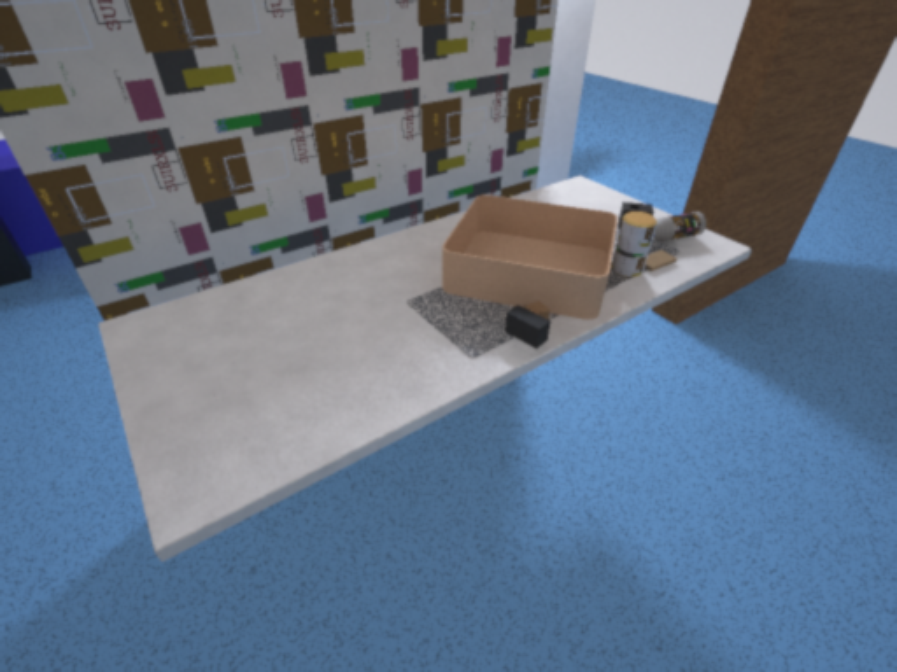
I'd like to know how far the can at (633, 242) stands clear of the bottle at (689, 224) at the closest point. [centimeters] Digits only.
10

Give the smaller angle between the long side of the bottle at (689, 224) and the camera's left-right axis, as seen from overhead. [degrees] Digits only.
18

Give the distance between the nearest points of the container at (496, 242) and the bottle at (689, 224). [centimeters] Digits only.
11

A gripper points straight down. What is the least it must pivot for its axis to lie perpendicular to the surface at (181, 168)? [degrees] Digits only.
90

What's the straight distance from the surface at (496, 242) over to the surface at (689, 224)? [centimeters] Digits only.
45

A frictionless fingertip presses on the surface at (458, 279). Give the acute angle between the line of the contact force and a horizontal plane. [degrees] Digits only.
0

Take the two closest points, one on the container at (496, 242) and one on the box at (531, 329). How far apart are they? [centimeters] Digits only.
5

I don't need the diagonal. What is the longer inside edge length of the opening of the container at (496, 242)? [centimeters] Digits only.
31

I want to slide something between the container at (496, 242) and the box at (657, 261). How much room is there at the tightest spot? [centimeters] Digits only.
6

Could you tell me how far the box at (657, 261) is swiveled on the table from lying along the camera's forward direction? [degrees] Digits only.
59

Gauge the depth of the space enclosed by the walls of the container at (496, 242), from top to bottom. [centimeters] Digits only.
9

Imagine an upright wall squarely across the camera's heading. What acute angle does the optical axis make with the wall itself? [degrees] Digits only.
51

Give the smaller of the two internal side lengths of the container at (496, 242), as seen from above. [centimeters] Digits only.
27

